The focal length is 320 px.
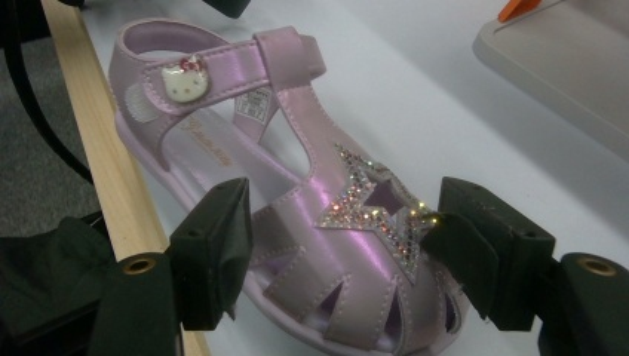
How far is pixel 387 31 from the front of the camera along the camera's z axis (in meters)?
0.247

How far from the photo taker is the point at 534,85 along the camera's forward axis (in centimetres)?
20.7

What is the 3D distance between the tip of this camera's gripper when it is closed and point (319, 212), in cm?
2.2

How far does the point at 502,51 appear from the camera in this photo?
0.721 feet

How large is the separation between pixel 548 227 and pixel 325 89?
14.7 centimetres

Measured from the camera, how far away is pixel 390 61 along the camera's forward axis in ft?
0.749

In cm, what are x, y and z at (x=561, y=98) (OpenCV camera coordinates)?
(15.3, -4.9, 19.8)

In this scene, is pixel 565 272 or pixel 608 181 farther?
pixel 608 181

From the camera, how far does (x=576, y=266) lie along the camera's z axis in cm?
6.2

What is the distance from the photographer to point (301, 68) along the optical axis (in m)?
0.108

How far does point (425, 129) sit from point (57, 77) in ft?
4.464

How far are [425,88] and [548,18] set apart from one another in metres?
0.125

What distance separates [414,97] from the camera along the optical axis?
20.9cm

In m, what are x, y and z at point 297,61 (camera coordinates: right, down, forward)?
(-0.005, -0.038, 0.107)

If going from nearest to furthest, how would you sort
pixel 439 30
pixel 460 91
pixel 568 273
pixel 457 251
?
1. pixel 568 273
2. pixel 457 251
3. pixel 460 91
4. pixel 439 30

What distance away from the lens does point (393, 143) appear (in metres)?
0.187

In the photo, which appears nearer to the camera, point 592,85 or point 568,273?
point 568,273

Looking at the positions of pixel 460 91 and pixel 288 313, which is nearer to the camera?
pixel 288 313

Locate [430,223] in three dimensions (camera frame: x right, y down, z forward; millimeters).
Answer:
(34, 13, 92)

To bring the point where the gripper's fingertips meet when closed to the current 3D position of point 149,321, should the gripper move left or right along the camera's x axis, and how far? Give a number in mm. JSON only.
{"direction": "left", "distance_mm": 35}

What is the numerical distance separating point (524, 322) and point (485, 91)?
0.181 metres

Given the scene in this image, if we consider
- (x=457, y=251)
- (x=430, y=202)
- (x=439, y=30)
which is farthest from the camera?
(x=439, y=30)

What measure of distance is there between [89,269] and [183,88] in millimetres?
195

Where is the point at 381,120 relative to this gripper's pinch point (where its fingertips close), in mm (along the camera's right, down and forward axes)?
(33, -41, 85)

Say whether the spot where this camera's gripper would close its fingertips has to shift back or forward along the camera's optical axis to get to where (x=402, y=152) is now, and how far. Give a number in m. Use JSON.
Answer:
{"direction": "forward", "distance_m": 0.072}

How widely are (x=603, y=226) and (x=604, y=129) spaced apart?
0.063m

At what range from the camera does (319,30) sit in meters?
0.248
